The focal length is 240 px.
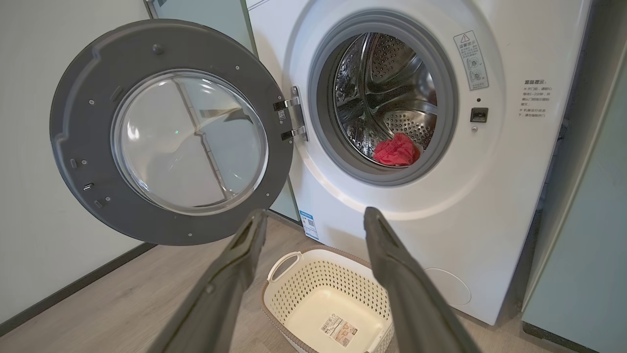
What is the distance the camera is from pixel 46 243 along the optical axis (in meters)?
0.87

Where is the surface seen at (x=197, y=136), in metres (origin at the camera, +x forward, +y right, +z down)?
(0.498, -0.239, -0.084)

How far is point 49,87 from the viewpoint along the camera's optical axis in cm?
76.9

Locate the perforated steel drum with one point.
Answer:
(392, 88)

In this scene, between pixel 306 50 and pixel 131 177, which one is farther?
pixel 306 50

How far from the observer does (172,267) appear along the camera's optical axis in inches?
37.73

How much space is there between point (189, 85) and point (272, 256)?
63.5cm

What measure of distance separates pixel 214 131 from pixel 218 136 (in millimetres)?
15

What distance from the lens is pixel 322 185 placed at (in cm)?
66.3

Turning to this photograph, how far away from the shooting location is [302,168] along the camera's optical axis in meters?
0.69

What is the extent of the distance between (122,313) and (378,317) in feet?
2.80

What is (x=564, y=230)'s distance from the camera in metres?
0.34

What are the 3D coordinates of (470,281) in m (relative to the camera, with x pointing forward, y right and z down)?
(0.486, 0.327, 0.215)

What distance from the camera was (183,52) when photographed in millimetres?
428

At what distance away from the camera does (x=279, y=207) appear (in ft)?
3.05

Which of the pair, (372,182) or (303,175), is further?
(303,175)

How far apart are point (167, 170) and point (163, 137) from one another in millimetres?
68

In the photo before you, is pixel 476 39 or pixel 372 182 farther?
pixel 372 182
